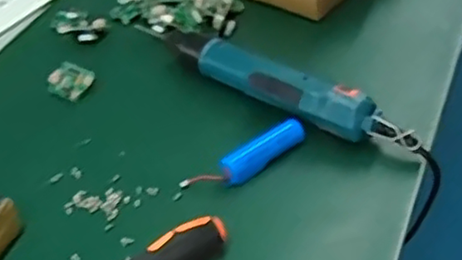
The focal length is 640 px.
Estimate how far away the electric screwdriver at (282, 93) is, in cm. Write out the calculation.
Opposite edges: (137, 25), (415, 152)
Actual span across the view ≈ 23.8 cm
Span in the image = √((415 − 137)² + (152 − 25)²) = 306 px
Depth = focal length × actual span ÷ span in the image = 640 × 23.8 ÷ 306 = 49.8 cm
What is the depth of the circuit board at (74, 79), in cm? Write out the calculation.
Opposite edges: (49, 74), (88, 90)
Actual span across the view ≈ 3.5 cm
Span in the image = √((88 − 49)² + (90 − 74)²) = 42 px
Depth = focal length × actual span ÷ span in the image = 640 × 3.5 ÷ 42 = 53.3 cm
